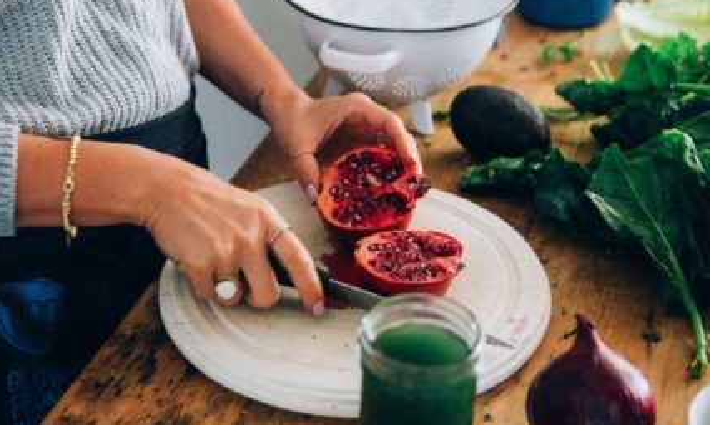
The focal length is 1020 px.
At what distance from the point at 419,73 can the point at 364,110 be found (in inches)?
5.6

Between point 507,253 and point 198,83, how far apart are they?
1.36 meters

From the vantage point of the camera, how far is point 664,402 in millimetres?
889

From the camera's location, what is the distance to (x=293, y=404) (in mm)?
843

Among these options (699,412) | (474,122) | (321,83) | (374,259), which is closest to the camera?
(699,412)

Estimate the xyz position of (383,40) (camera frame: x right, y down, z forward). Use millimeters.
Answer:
(34, -205, 1213)

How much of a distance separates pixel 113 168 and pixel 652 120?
613 millimetres

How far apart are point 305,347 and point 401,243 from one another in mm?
154

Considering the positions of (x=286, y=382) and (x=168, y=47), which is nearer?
(x=286, y=382)

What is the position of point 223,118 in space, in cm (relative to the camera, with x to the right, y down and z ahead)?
(-31, -22, 237)

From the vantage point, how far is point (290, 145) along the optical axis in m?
1.15

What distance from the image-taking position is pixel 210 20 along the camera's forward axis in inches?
49.6

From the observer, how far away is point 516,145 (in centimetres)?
119

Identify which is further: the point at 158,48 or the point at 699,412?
the point at 158,48

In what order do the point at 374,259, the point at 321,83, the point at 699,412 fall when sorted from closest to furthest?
1. the point at 699,412
2. the point at 374,259
3. the point at 321,83

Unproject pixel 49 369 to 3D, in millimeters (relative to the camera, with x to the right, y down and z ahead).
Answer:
(-318, 163, 1051)

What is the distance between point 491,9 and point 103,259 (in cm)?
63

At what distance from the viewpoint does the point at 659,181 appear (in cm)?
99

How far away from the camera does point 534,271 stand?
1.01 metres

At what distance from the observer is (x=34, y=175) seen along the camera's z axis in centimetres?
92

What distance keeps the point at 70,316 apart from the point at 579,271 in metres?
0.53

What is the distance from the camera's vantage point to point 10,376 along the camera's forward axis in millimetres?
1044

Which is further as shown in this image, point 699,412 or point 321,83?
point 321,83
